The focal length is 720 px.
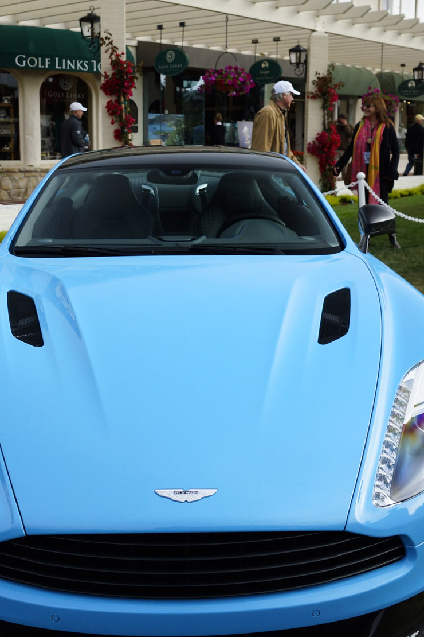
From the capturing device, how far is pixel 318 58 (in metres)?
15.6

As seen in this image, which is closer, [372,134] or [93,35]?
[372,134]

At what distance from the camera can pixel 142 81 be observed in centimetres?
1750

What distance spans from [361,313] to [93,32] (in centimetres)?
1101

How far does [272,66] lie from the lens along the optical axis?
57.8 ft

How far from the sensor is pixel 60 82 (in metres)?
16.0

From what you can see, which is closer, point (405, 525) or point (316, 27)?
point (405, 525)

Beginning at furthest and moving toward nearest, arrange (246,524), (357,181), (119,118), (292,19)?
(292,19) → (119,118) → (357,181) → (246,524)

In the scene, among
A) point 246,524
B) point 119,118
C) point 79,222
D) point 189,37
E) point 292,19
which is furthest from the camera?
point 189,37

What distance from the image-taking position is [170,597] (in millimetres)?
1607

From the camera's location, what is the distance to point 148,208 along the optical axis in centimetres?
325

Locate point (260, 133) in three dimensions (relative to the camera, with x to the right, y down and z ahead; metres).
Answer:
(0.56, -2.14, 8.16)

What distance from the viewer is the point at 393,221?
318 cm

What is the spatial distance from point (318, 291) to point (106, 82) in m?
9.85

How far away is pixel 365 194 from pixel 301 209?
5.95 meters

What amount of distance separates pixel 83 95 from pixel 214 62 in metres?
4.04

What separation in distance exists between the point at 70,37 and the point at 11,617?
14595mm

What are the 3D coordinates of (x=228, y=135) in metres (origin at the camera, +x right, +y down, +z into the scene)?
(0.46, -5.14, 19.85)

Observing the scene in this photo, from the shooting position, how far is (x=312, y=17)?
48.7 feet

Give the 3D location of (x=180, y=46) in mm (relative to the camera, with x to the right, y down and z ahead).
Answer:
(-804, -7010, 17977)

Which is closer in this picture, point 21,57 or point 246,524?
point 246,524

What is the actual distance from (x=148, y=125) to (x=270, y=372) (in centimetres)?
1689

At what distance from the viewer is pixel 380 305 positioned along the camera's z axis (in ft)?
7.89
